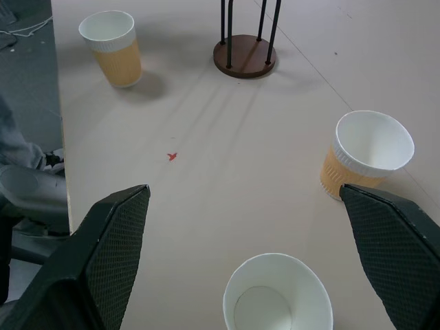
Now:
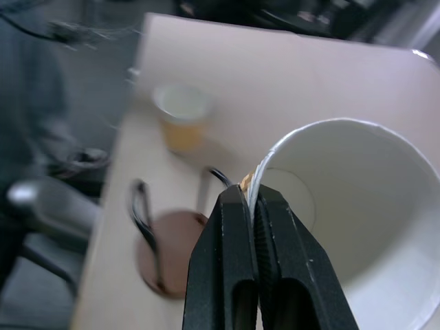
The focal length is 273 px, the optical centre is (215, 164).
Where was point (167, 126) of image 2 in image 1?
[98, 59]
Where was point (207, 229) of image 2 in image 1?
on the gripper
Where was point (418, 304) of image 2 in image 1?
out of view
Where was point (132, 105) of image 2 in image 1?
[62, 61]
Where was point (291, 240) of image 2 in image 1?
on the gripper
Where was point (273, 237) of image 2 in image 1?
on the gripper
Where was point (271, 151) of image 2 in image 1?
moved
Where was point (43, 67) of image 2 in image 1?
out of view
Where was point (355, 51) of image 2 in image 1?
out of view
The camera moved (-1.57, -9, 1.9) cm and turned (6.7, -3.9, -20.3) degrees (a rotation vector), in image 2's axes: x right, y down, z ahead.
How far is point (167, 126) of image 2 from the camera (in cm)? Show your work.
In image 1: (98, 59)
Lens distortion: small
With the camera's turn undone = (98, 59) rotated by (-6.7, 3.9, 20.3) degrees = (159, 67)
Shift in y = 67 - 126 = -59 px
Pixels from centre = 67 - 164 = -97 px
Depth = (focal length · move down - pixels from centre · move ahead) / shift = (273 · (-9) - (-97) · 1.9) / (-59) = (-2457 - (-184.3)) / (-59) = -2272.7 / (-59) = 38.5 cm
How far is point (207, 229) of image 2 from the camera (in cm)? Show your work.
In image 1: it moves with the camera, so can't triangulate
Depth by eye ≈ 7.2 cm
